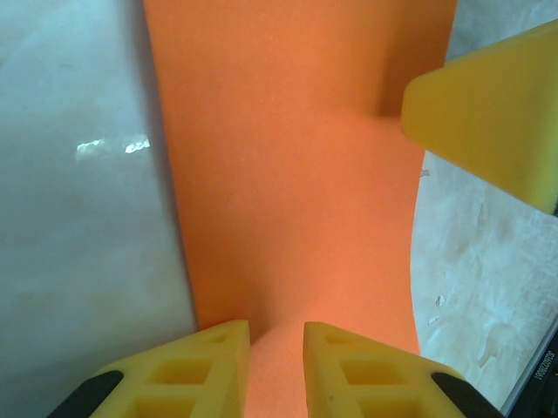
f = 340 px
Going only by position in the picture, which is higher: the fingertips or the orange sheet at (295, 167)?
the orange sheet at (295, 167)
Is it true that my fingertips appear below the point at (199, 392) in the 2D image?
no
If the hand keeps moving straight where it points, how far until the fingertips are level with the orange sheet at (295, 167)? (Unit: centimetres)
2.5 centimetres
